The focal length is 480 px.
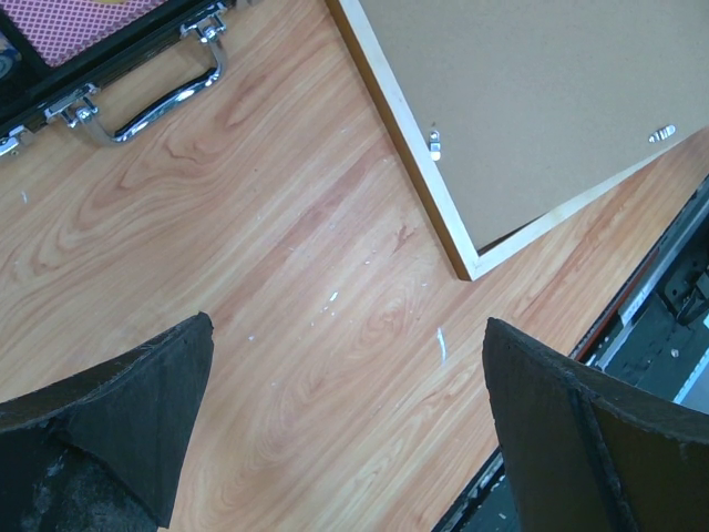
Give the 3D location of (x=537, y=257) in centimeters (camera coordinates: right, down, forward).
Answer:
(16.8, -0.8, 44.0)

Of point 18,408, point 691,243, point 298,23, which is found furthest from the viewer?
point 691,243

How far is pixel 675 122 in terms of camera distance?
46.0 centimetres

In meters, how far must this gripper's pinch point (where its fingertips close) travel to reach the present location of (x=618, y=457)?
0.087

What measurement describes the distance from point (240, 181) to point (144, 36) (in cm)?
10.8

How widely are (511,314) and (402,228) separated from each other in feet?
0.435

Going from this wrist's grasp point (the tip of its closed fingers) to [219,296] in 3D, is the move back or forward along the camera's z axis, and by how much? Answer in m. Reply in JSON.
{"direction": "forward", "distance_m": 0.198}

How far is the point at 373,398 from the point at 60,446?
1.107 feet

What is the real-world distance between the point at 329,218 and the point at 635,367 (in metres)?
0.354

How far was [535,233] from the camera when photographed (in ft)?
1.374

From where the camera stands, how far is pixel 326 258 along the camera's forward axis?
37.3 cm

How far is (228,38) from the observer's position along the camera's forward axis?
0.340 m

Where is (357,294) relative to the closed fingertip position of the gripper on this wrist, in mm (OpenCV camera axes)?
(5, 4, 234)

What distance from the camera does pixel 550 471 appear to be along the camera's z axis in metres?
0.099

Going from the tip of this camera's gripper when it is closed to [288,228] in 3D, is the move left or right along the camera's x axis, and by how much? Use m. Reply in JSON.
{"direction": "left", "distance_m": 0.047}

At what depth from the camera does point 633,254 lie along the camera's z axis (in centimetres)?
48.0

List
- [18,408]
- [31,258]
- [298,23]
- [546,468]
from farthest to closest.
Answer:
[298,23], [31,258], [546,468], [18,408]

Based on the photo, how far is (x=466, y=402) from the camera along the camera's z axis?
1.385 feet

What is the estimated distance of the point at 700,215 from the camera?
50.4cm

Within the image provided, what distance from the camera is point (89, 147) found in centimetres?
31.4

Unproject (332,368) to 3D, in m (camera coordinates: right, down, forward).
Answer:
(-0.017, 0.081, 0.379)

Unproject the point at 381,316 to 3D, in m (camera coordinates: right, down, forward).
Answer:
(0.022, 0.041, 0.391)

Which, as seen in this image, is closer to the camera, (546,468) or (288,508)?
(546,468)

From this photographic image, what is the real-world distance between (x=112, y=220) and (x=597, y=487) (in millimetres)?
323

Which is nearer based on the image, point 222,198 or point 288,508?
point 222,198

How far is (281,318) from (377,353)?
0.084m
